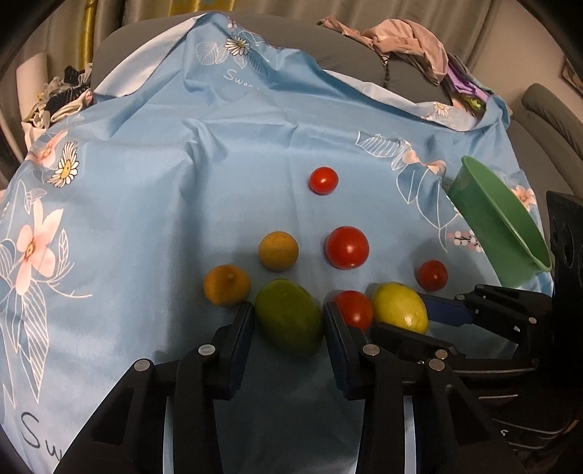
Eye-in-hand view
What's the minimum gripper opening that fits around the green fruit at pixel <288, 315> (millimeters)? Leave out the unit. 42
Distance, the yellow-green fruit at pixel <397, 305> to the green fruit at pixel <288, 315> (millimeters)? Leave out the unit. 68
